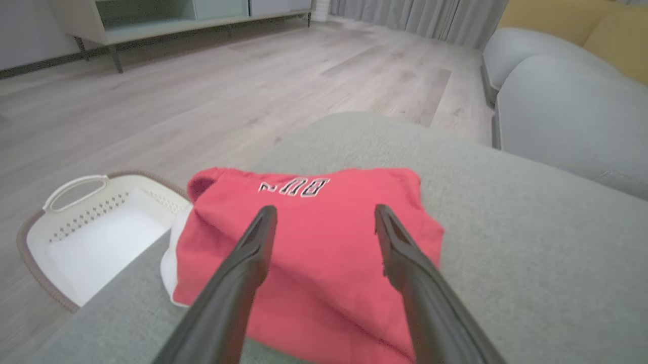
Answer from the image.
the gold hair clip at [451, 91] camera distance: Not in view.
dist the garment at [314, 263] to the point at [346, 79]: 157.1 centimeters.
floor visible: Yep.
